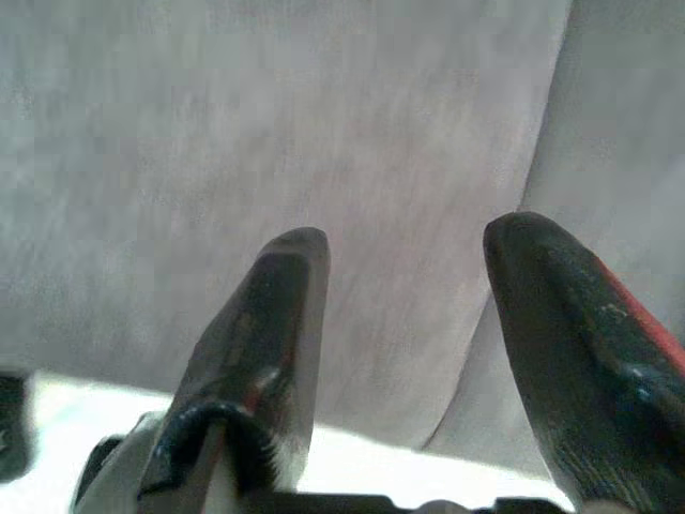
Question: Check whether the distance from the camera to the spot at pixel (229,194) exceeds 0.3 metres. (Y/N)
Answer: N

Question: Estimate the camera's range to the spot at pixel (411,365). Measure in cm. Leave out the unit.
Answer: 25.1

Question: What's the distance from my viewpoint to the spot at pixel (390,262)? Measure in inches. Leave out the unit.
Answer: 8.9

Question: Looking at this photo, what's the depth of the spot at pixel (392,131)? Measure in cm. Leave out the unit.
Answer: 21.8

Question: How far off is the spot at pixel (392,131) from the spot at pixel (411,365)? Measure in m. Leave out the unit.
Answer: 0.132

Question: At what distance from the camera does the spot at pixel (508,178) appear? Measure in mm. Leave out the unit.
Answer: 249

